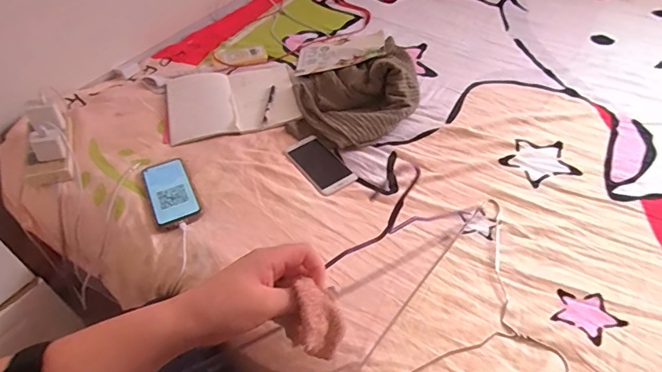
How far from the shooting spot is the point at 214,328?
35.7 centimetres

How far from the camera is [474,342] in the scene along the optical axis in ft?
1.898

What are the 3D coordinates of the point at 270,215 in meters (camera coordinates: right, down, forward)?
(-0.102, 0.049, 0.740)

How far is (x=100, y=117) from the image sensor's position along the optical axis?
0.895 metres

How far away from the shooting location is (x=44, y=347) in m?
0.335

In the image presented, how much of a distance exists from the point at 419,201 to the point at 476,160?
0.146m

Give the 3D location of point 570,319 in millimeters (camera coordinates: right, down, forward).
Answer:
(315, 175, 596)

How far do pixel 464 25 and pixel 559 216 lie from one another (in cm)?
59.7

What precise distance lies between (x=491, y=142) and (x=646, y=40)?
528 mm

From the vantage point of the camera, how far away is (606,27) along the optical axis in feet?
3.459

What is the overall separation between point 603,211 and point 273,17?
0.889 m

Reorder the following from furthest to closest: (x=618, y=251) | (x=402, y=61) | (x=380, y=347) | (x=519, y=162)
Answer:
1. (x=402, y=61)
2. (x=519, y=162)
3. (x=618, y=251)
4. (x=380, y=347)

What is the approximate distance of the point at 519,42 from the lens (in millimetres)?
1039

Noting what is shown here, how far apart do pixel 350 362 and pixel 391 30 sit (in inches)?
32.78

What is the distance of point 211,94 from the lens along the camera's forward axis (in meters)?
0.931

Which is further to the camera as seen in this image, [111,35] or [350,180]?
[111,35]

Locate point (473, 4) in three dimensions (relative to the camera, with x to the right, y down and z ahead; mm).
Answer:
(379, -486, 1158)

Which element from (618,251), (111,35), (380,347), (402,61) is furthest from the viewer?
(111,35)

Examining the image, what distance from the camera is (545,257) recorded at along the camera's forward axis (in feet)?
2.182

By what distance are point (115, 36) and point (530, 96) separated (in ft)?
3.469

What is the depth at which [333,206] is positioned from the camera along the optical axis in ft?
2.456

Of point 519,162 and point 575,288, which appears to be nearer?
point 575,288

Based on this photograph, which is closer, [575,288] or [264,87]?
[575,288]
